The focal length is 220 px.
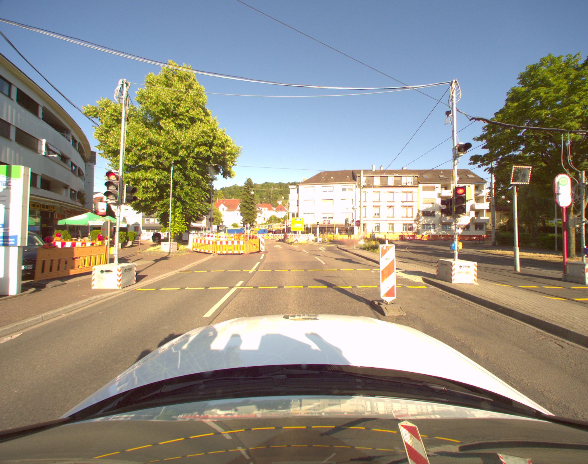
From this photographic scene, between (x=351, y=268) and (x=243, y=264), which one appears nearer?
(x=351, y=268)

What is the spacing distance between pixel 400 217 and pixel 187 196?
42695 millimetres

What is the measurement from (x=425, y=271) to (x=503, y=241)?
24582 millimetres

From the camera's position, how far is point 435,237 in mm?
40355

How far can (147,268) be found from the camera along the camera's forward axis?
9.43 metres

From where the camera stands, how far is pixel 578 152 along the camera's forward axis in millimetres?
11731

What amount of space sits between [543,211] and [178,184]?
37745mm

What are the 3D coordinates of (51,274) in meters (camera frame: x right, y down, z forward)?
(-7.37, 1.30, 6.56)

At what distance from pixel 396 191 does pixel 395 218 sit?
5776mm

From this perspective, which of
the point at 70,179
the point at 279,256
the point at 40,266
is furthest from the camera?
the point at 70,179

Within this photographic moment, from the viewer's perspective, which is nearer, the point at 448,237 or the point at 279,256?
the point at 279,256

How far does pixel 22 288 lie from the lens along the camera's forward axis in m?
5.31

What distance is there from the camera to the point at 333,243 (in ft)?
93.8

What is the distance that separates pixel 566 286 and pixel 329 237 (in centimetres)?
3583

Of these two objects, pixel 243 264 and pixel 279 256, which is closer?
pixel 243 264

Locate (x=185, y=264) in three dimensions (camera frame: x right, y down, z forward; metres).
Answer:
(-5.50, 1.65, 10.78)

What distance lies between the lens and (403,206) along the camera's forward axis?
1850 inches

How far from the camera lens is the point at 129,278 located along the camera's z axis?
652 cm

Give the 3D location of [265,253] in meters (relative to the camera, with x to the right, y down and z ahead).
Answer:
(-2.36, 1.66, 15.97)

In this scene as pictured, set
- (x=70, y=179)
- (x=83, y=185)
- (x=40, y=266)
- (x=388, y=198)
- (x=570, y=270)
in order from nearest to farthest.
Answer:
(x=40, y=266), (x=570, y=270), (x=70, y=179), (x=83, y=185), (x=388, y=198)

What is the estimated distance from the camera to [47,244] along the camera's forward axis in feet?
20.9

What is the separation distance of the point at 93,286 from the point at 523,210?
117 feet

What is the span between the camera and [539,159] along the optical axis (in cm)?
1407
